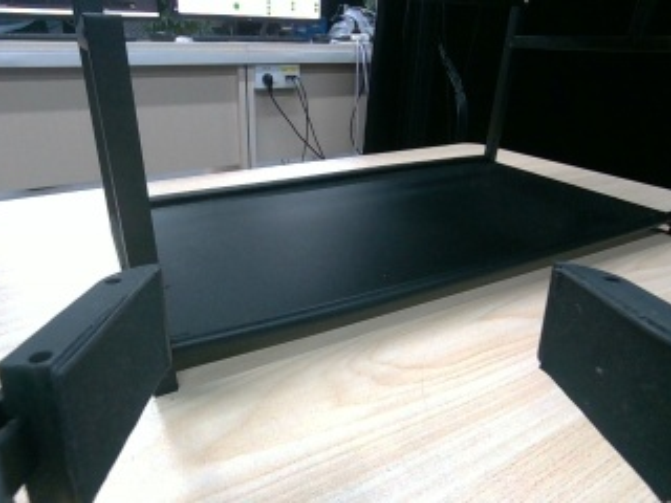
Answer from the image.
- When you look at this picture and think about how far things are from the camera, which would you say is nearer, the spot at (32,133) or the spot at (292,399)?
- The spot at (292,399)
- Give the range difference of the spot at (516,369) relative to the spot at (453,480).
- About 51mm
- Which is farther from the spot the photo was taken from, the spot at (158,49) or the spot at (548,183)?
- The spot at (158,49)
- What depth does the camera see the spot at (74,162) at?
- About 1382mm
